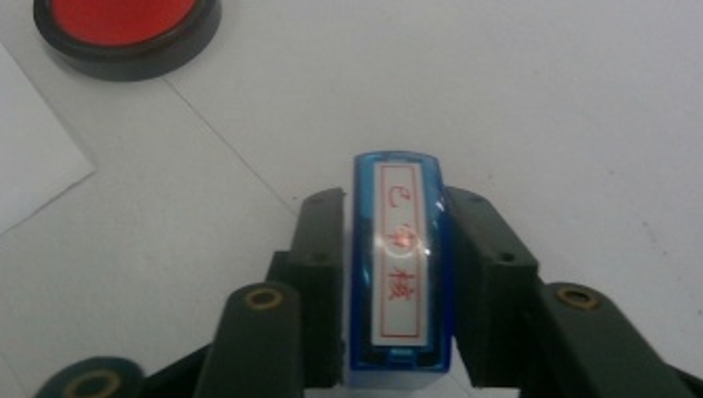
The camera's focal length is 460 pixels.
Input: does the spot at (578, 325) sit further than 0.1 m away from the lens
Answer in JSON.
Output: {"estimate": false}
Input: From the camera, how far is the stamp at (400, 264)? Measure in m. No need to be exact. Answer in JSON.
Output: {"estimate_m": 0.09}
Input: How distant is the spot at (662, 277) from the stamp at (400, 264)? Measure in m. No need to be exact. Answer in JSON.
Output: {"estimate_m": 0.11}
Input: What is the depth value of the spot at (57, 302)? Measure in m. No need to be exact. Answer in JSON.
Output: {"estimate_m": 0.14}
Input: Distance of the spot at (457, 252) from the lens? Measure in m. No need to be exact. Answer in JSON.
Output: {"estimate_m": 0.09}
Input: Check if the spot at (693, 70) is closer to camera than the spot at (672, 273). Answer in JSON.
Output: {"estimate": false}
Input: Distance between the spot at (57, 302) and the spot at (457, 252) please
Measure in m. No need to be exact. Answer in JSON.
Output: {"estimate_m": 0.12}
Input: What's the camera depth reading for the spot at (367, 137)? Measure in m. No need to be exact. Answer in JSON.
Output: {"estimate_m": 0.17}
